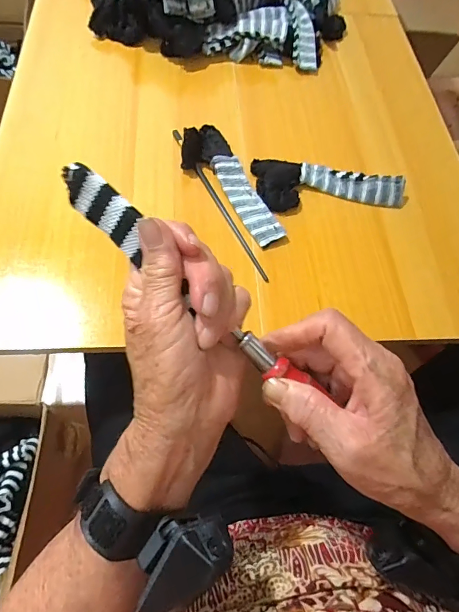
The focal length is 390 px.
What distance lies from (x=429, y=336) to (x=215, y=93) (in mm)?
424

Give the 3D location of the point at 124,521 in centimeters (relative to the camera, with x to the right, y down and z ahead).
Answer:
(-5.9, 12.1, 22.2)

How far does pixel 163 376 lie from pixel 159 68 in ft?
1.73

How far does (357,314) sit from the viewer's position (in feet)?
1.36

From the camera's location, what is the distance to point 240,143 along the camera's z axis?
0.50 metres

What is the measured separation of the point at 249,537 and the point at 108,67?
0.61 meters

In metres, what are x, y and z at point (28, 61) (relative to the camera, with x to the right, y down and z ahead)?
(-0.277, -0.336, 0.543)

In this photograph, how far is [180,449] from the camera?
8.78 inches

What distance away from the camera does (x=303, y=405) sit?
0.736 feet

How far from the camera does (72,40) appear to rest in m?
0.58

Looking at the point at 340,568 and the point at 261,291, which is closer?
the point at 340,568

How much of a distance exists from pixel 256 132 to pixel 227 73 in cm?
13.1

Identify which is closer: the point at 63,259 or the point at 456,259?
the point at 63,259

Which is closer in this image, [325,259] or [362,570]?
[362,570]

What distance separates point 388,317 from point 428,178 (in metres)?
0.22

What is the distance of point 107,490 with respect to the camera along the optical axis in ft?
0.75

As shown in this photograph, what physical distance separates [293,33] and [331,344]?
21.84 inches

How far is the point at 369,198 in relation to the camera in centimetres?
47.7

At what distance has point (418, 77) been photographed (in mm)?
616

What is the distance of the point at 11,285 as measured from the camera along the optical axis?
39.3 cm

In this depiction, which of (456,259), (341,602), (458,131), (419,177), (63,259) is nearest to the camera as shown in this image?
(341,602)

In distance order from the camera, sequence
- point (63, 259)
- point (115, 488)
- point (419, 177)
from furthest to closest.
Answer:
point (419, 177) → point (63, 259) → point (115, 488)

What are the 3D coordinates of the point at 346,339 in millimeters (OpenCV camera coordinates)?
(66, 19, 221)
